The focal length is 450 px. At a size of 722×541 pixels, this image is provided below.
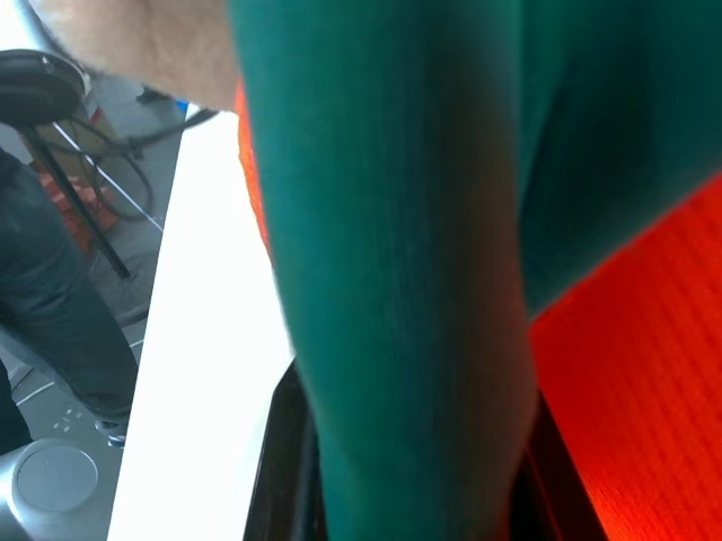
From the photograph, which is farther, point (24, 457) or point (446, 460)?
point (24, 457)

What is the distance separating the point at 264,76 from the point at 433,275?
3.0 centimetres

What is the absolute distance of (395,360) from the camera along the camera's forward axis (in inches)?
2.09

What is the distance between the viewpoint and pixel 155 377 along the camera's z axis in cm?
25.7

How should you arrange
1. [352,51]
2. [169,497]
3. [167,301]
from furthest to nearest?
[167,301]
[169,497]
[352,51]

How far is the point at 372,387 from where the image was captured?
0.055 m

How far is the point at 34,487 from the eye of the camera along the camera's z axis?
33.0cm

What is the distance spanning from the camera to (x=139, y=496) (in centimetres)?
20.6

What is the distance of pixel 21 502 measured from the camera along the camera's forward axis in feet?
1.056

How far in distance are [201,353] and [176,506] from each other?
0.087 metres

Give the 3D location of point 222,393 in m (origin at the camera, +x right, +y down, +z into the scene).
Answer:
(-0.072, 0.067, 0.240)

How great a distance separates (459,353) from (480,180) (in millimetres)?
21

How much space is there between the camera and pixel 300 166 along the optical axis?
0.051 m

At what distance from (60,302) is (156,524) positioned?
0.652 m

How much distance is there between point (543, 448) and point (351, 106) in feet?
0.174

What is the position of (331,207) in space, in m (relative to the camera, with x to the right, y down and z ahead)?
(-0.003, -0.007, 0.051)

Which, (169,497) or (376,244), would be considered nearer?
(376,244)

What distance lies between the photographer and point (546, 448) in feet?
0.207

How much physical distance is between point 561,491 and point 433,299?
0.106 feet

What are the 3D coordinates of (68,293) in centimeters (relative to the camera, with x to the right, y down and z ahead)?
(-47.1, 3.9, 72.4)

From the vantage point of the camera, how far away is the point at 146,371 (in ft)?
0.856

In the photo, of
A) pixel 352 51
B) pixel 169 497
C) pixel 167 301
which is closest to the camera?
pixel 352 51
